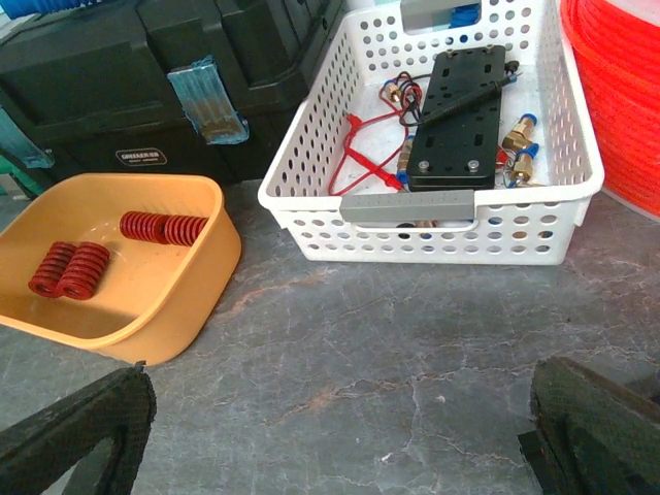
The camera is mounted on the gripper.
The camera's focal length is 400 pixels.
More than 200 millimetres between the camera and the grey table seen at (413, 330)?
Yes

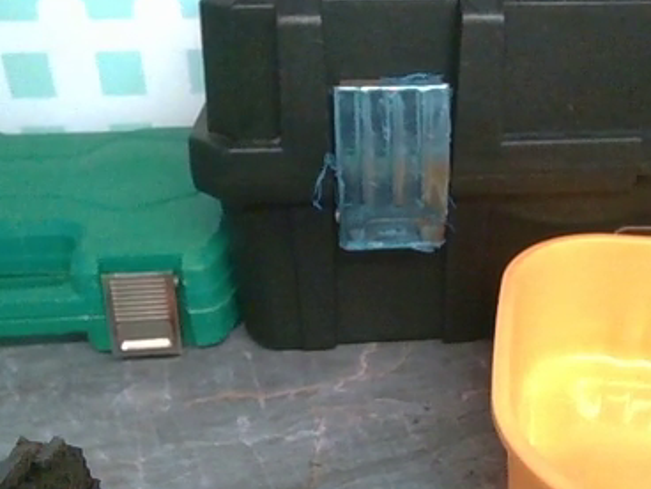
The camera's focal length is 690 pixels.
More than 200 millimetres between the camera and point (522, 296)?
Yes

